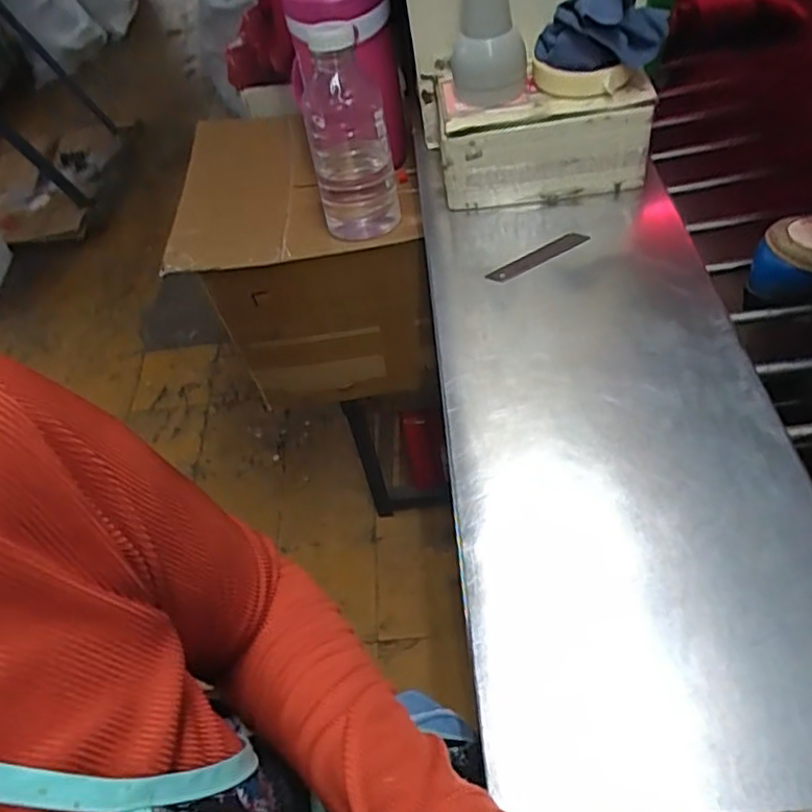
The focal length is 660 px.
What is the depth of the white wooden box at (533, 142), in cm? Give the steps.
Endpoints: (438, 137), (651, 137)
Real size ≈ 21.1 cm
Size in the image = 651 - 438 = 213 px
Distance = focal length · real size / size in the image = 660 · 21.1 / 213 = 65.4 cm
